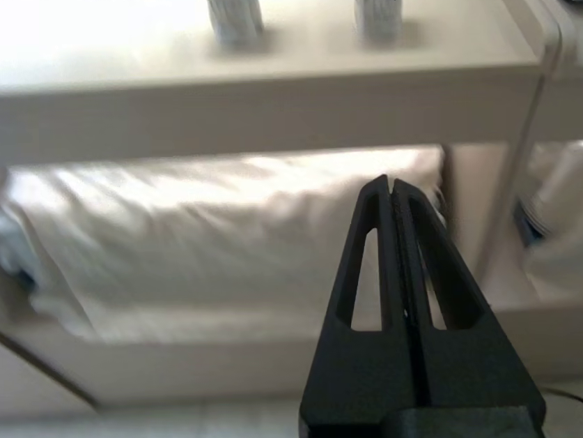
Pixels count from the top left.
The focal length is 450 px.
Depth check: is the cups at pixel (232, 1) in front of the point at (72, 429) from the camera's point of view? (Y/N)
Y

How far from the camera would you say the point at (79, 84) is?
approx. 45.2 cm

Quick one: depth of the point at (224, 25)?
approx. 45.6 cm

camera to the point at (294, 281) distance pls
approx. 80.8 cm

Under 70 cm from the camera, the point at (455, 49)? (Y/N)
Y

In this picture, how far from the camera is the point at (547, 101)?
approx. 43.0 cm

